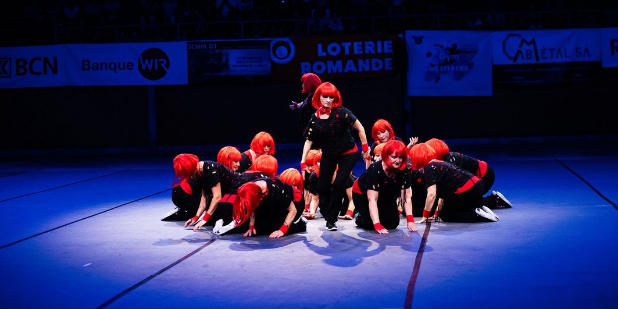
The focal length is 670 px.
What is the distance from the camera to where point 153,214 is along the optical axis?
29.7 feet

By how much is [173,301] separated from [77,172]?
35.0 feet

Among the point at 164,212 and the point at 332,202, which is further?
the point at 164,212

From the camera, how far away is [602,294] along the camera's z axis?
4828mm

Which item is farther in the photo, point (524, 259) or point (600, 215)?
point (600, 215)

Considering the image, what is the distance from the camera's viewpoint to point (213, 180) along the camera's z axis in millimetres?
7608

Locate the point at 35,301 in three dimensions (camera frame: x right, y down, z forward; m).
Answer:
(-2.08, 1.12, 5.13)

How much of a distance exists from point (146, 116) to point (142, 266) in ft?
45.3

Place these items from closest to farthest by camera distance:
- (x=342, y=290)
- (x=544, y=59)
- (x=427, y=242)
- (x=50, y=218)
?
(x=342, y=290), (x=427, y=242), (x=50, y=218), (x=544, y=59)

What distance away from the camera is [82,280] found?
570cm

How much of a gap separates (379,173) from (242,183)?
4.93 feet

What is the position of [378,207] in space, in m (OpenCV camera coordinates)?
(0.78, 0.59, 7.47)

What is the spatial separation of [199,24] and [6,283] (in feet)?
45.9

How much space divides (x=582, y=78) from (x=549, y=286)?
14642 millimetres

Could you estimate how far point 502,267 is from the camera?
5714mm

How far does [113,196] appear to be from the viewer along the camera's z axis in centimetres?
1099

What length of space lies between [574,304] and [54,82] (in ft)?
57.2

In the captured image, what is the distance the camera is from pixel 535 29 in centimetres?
1803

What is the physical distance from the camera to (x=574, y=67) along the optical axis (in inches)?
717

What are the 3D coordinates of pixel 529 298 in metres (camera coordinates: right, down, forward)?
(1.59, 1.04, 4.81)

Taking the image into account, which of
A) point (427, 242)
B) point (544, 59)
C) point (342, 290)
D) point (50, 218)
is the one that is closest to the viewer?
point (342, 290)

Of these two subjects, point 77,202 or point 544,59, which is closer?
point 77,202

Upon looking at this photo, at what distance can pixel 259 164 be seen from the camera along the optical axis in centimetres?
750
